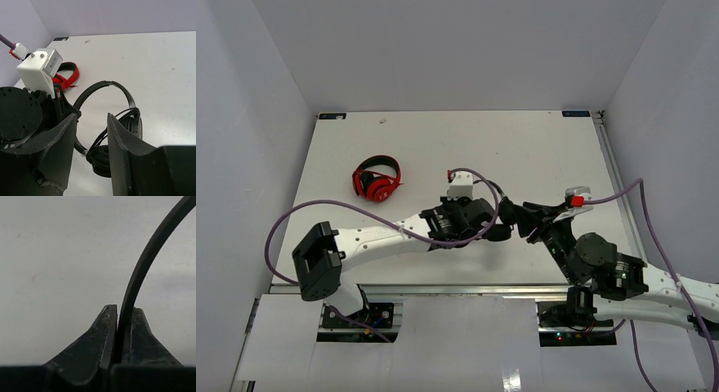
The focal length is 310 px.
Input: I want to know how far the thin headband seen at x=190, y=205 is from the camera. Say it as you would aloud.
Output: eleven centimetres
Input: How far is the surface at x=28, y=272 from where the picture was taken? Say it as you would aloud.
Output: thirty-one centimetres
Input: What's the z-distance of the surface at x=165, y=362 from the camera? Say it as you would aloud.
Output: eight centimetres
